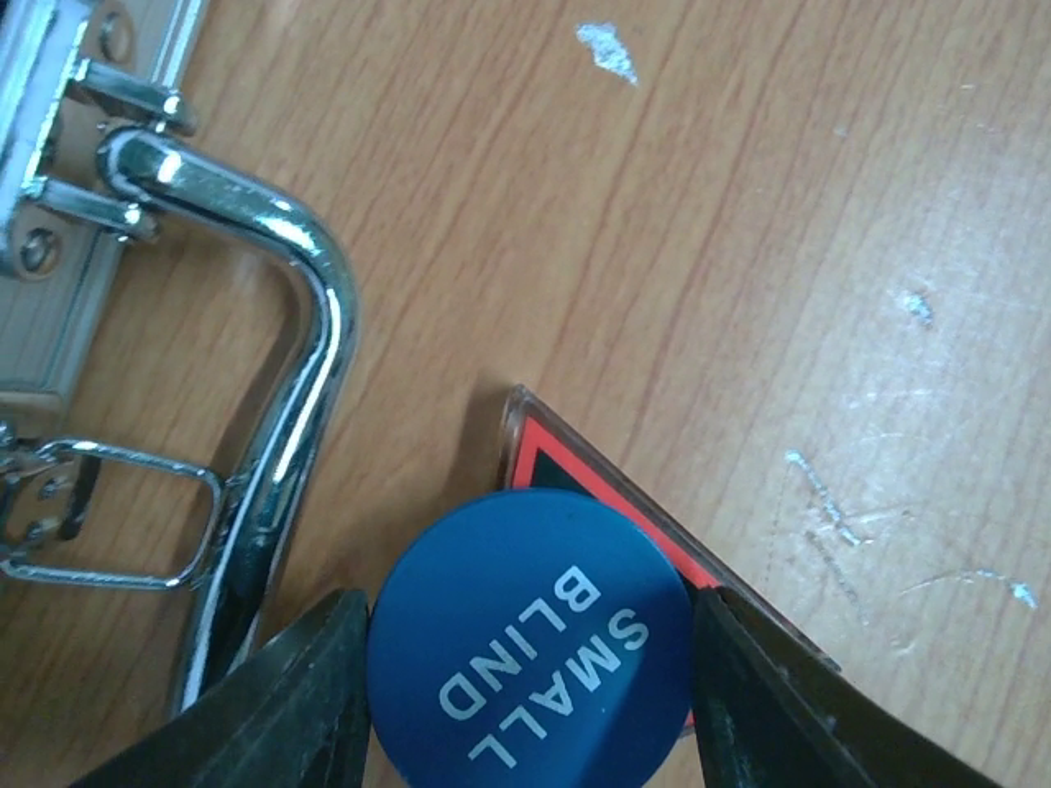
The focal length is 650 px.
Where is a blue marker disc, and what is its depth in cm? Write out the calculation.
Position in the image: (531, 639)
Opposite edges: (370, 638), (690, 638)
Size in the image = 690 - 370 = 320 px
Actual size: about 4.3 cm
Distance from the camera = focal length * actual size / size in the image = 650 * 4.3 / 320 = 8.7 cm
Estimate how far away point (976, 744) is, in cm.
11.1
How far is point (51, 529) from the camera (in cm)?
8.8
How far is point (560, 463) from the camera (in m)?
0.10
